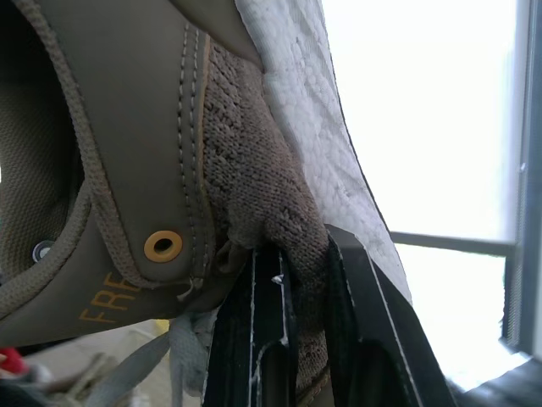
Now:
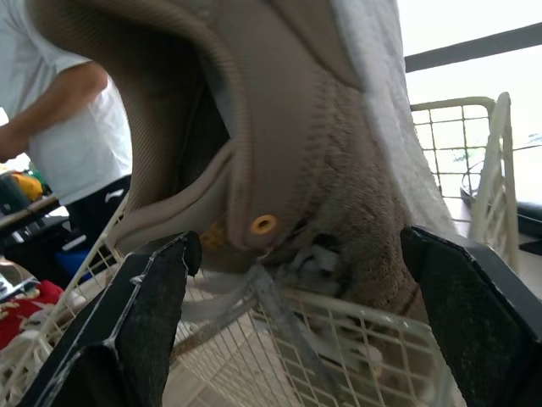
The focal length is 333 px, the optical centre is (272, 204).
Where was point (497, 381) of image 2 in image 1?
on the gripper
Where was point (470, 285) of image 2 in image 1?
on the gripper
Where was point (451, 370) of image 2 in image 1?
on the gripper
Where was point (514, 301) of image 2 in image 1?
on the gripper
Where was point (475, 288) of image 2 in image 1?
on the gripper
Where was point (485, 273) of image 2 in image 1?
on the gripper
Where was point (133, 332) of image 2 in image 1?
on the gripper
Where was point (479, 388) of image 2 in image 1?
on the gripper
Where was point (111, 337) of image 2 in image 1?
on the gripper
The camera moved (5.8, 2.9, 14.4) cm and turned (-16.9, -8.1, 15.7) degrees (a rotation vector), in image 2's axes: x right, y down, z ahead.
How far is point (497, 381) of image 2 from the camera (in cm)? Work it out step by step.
In image 1: it moves with the camera, so can't triangulate
Estimated depth ≈ 6.4 cm
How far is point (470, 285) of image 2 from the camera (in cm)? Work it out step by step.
In image 1: it moves with the camera, so can't triangulate
Estimated depth ≈ 7.2 cm
